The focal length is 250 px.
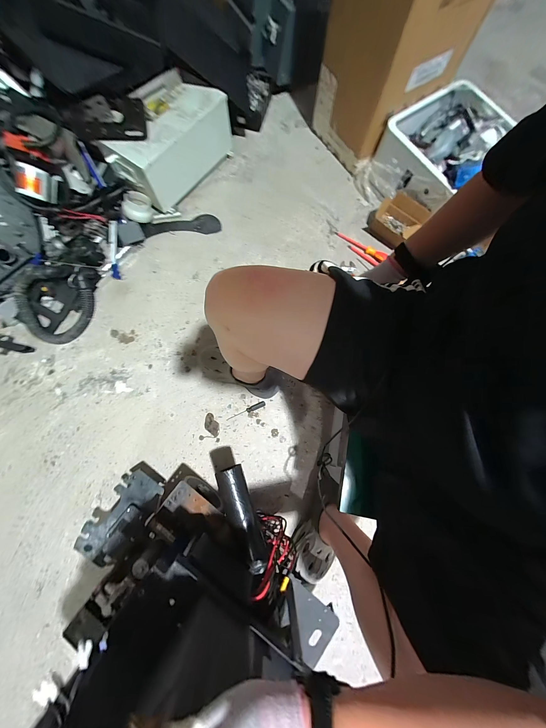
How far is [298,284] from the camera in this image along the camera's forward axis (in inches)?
14.71

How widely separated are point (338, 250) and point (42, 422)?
1.22m

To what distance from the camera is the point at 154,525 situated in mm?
646

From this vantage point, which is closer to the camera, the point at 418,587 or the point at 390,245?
the point at 418,587

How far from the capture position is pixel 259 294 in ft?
1.18

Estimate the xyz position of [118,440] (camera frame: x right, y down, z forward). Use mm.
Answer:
(-511, 252, 822)

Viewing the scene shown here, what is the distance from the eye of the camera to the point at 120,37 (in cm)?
68.8

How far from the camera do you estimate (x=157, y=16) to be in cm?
74.4

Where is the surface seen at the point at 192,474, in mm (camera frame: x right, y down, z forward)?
(-260, 358, 804)

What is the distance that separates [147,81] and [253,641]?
4.618 feet

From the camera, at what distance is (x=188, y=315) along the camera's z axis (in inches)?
36.41

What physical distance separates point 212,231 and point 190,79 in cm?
43.1

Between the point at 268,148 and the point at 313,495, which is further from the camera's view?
the point at 268,148

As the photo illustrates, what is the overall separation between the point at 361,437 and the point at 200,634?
1.397 ft

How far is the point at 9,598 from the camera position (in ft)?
2.36

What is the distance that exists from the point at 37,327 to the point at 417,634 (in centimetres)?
123.7

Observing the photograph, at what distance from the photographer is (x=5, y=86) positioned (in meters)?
0.72

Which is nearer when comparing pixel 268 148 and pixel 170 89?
pixel 170 89

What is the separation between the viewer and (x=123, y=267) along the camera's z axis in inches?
36.59

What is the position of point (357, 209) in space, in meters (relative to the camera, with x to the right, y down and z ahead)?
(0.343, -0.627, 1.011)

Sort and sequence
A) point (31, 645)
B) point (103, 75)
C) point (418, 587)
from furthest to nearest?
point (103, 75)
point (31, 645)
point (418, 587)

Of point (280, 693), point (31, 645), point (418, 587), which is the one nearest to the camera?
point (280, 693)

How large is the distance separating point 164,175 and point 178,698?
125.4 centimetres
